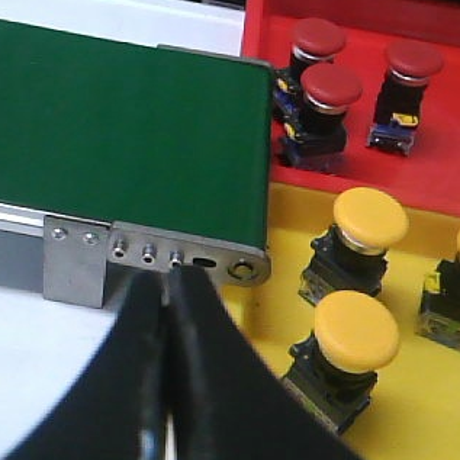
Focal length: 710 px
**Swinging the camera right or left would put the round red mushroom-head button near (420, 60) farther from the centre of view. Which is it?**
Left

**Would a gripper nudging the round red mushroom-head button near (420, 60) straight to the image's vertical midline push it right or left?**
Left

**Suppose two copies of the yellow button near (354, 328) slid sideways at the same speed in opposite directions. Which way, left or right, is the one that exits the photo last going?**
Left

